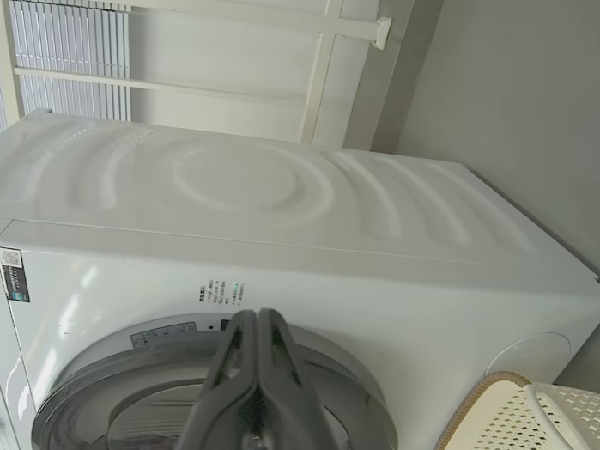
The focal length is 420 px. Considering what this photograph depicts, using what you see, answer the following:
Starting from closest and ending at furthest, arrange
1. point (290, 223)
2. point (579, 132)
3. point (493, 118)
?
point (290, 223)
point (579, 132)
point (493, 118)

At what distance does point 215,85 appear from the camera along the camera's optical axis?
1.198 metres

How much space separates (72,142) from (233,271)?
36.0 centimetres

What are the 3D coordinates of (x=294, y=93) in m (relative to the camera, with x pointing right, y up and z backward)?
(-0.018, 0.376, -1.246)

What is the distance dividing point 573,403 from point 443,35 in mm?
825

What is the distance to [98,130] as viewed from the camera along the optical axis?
64.8 cm

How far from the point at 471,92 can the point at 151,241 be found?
2.377 feet

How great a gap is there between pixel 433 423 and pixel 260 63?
0.982 m

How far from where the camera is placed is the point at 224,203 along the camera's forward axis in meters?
0.529

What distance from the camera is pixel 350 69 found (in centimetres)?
125.4

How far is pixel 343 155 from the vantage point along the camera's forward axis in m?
0.768

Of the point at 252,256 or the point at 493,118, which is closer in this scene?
the point at 252,256

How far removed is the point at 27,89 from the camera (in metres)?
1.050

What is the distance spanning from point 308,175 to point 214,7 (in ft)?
2.204

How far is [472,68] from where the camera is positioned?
2.926 ft

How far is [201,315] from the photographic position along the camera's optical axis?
1.453 feet

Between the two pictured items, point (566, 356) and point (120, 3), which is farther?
point (120, 3)

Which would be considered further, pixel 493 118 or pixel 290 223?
pixel 493 118

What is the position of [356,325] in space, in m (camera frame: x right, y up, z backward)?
(0.063, -0.113, -0.479)

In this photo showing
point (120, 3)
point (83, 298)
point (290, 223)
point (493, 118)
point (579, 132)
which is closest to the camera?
point (83, 298)

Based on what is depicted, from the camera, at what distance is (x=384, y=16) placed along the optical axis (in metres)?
1.167

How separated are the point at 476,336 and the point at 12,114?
1.078 m

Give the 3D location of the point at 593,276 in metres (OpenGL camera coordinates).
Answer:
(0.349, -0.064, -0.544)
